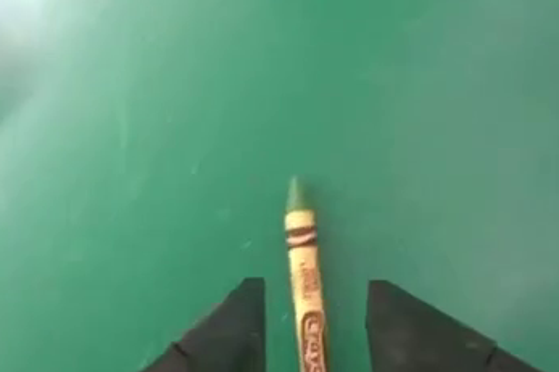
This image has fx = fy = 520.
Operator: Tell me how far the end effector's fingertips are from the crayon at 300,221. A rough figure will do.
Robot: 54 millimetres
